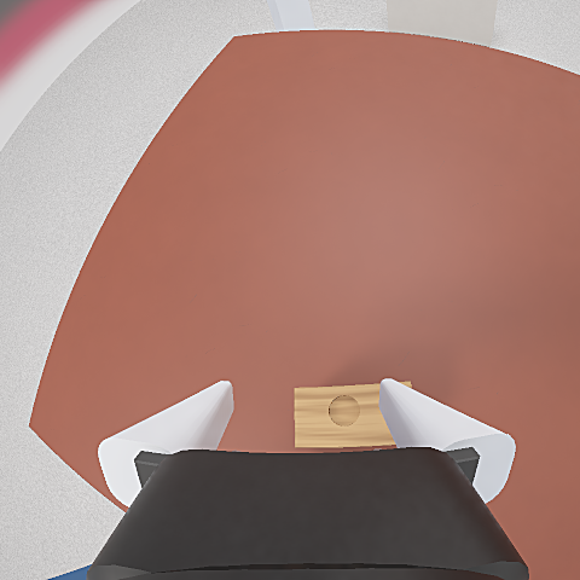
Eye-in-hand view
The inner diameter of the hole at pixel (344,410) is 1.8 centimeters.
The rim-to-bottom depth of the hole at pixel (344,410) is 0.4 centimeters.
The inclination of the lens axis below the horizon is 65°.
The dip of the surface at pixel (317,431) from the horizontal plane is 0°.
